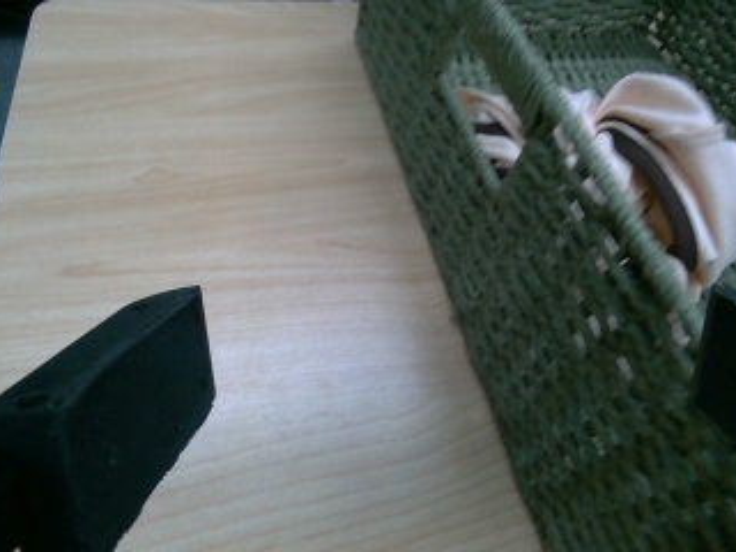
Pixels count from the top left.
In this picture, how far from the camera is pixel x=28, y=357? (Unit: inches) Approximately 8.6 inches.
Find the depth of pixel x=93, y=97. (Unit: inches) Roughly 12.2 inches.
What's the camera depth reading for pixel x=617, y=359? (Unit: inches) Its depth is about 5.5 inches.
